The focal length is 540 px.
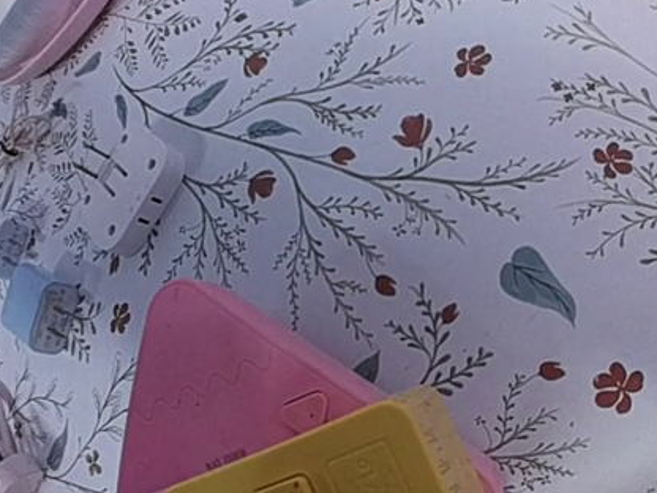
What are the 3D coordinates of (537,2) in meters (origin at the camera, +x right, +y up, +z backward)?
(0.087, 0.108, -0.206)

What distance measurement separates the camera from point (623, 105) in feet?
0.579

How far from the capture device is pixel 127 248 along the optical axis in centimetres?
27.1

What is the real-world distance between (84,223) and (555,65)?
24.9 centimetres

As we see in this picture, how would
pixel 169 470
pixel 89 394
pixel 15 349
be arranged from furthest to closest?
pixel 15 349
pixel 89 394
pixel 169 470

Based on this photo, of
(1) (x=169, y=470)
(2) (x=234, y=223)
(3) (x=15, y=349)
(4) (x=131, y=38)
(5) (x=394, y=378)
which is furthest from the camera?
(4) (x=131, y=38)

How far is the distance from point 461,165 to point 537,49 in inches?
2.37

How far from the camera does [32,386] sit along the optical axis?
0.980 ft

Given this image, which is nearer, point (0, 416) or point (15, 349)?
point (0, 416)

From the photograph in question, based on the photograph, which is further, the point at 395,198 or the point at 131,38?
the point at 131,38

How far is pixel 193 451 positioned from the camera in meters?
0.163

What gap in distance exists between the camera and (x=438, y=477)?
0.084 meters

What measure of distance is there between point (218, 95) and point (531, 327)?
0.199 m

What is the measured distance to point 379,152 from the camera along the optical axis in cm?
22.0

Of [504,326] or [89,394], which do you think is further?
[89,394]

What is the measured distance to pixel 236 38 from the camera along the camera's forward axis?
288mm

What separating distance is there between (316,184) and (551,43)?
11.6 centimetres

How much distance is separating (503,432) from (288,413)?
0.239 feet

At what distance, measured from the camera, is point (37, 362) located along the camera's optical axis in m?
0.301

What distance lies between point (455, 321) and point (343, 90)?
0.118 metres

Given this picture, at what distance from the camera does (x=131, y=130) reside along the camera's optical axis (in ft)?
0.930

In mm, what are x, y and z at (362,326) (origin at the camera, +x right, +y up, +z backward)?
(13, -30, -203)

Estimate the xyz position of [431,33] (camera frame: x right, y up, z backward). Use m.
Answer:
(0.044, 0.096, -0.226)
